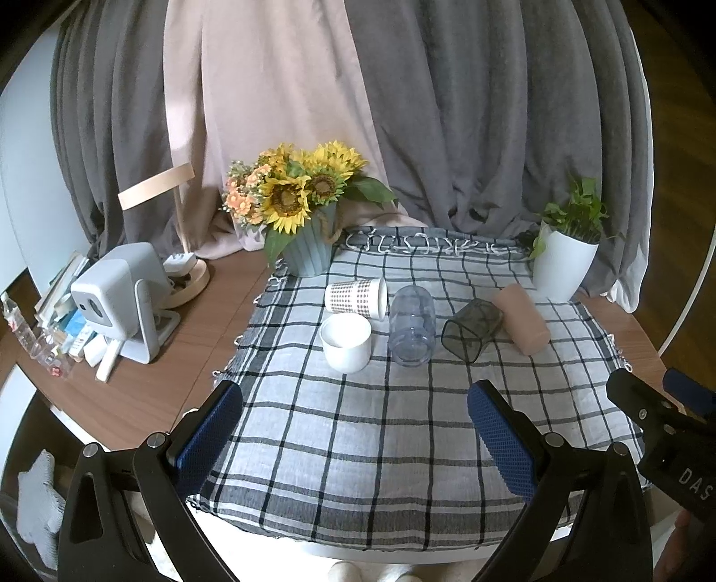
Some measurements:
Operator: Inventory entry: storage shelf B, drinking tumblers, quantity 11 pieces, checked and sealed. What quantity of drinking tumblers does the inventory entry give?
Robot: 11 pieces
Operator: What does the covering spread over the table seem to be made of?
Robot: It seems to be made of woven fabric.
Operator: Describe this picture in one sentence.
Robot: A robot gripper reaches toward a group of cups on a cloth-covered table, with flowers, a potted plant and curtains behind them.
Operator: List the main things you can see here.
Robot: Cups, sunflowers, potted plant, lamp, curtains, cloth, gripper
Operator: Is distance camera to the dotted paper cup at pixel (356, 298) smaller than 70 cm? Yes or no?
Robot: yes
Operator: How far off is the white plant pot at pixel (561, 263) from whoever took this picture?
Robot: Somewhere near 42.0 cm.
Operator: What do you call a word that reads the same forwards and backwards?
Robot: It is called a palindrome.
